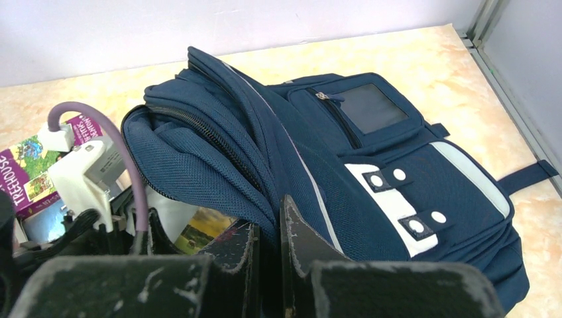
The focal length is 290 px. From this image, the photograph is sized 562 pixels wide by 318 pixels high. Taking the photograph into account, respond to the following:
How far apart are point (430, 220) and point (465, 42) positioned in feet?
1.408

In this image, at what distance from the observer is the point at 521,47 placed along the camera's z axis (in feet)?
1.574

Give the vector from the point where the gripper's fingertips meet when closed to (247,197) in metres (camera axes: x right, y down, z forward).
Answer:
(-0.009, -0.006, -0.035)

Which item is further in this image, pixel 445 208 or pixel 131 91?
pixel 131 91

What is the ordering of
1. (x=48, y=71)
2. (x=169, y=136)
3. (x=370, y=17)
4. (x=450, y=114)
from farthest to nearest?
(x=48, y=71)
(x=370, y=17)
(x=450, y=114)
(x=169, y=136)

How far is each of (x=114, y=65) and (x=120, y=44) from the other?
0.062m

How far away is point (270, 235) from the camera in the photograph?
0.102 metres

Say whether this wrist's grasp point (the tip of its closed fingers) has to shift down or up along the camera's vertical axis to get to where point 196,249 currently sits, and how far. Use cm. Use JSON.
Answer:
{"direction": "down", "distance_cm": 8.6}

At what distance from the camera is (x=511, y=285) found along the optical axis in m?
0.294

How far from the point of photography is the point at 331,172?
0.774 ft

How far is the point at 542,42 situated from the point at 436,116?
196 millimetres

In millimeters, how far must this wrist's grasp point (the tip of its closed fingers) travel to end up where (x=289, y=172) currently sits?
17

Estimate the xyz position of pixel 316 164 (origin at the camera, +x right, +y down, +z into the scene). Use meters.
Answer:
(0.029, 0.003, 0.235)

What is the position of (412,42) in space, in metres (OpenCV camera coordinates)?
(0.251, -0.226, 0.544)

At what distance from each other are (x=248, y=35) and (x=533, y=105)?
51.4 cm

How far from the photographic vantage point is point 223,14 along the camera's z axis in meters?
0.524

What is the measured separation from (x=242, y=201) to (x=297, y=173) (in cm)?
5.3

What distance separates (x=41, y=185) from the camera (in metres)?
0.443

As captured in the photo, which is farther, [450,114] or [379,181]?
[450,114]

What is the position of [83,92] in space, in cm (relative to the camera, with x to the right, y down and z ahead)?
(-41.2, -14.2, 58.9)

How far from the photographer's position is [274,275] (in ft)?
0.328

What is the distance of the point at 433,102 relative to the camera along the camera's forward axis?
465 millimetres

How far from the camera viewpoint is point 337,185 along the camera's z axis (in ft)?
0.754

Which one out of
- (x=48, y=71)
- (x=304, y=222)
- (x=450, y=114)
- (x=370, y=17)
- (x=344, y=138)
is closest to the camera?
(x=304, y=222)

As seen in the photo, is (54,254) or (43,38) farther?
(43,38)

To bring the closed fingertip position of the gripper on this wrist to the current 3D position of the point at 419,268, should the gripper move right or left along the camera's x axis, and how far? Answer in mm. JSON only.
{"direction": "right", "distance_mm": 20}
